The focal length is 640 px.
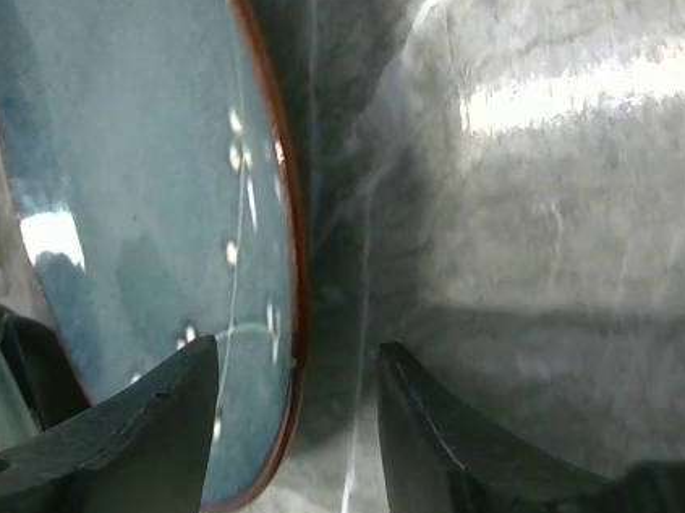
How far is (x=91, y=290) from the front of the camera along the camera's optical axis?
267 mm

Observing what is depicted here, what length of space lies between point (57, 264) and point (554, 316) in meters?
0.228

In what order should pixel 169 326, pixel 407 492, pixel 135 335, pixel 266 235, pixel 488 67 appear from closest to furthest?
pixel 407 492 < pixel 488 67 < pixel 266 235 < pixel 169 326 < pixel 135 335

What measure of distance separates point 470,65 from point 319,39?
0.141 feet

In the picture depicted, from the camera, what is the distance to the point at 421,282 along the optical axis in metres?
0.141

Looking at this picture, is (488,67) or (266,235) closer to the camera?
(488,67)

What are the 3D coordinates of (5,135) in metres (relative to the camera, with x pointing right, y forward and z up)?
(-0.145, 0.267, 0.052)

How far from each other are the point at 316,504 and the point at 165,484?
0.110m

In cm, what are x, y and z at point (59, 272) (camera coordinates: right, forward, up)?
(-12.5, 27.5, -0.7)

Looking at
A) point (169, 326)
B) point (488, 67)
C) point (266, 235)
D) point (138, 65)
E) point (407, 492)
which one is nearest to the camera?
point (407, 492)

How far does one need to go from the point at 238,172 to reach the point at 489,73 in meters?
0.074

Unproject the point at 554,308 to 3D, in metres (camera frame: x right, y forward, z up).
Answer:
(0.038, 0.117, -0.009)

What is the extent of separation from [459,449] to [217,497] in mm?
127

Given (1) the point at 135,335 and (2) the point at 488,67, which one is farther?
(1) the point at 135,335

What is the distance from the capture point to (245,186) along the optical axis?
0.164m

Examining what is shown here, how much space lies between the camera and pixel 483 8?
0.373 feet

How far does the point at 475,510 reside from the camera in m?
0.058

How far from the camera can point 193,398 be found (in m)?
0.119

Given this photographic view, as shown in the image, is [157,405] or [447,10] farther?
[447,10]

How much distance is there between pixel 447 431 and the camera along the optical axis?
0.090 m

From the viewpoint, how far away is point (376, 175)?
14.3cm

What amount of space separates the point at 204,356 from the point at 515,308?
0.064 m

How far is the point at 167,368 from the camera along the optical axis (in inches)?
4.71
